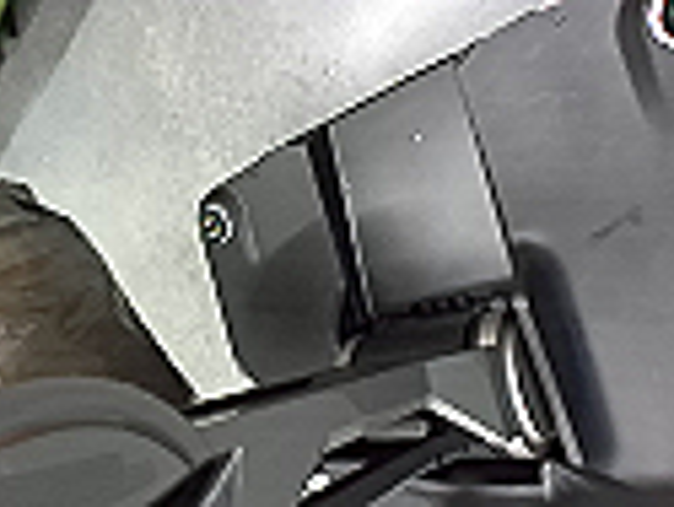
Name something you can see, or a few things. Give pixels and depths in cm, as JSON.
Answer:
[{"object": "trash bag", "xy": [40, 288], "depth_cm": 34.4}]

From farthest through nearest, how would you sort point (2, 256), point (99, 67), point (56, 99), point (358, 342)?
point (56, 99) → point (99, 67) → point (358, 342) → point (2, 256)

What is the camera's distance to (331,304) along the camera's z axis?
57.3cm

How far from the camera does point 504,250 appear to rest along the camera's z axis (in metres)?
0.479

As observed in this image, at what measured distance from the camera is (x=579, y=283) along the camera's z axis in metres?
0.413

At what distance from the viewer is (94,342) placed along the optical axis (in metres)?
0.358

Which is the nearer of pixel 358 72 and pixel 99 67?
pixel 358 72

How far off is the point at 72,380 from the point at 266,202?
435 millimetres

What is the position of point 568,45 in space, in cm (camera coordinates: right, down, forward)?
(18.9, -17.0, 39.9)

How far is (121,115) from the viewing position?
113.0 centimetres

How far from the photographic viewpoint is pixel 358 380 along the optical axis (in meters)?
0.326

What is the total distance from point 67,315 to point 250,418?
19.2 cm

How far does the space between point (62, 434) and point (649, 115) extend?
430mm

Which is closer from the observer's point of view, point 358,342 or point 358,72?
point 358,342

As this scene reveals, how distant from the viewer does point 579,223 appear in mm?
409

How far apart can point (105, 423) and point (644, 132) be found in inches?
16.19

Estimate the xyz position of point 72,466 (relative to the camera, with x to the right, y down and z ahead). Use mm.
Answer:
(-96, 77, 174)

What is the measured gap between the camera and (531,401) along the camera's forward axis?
395mm
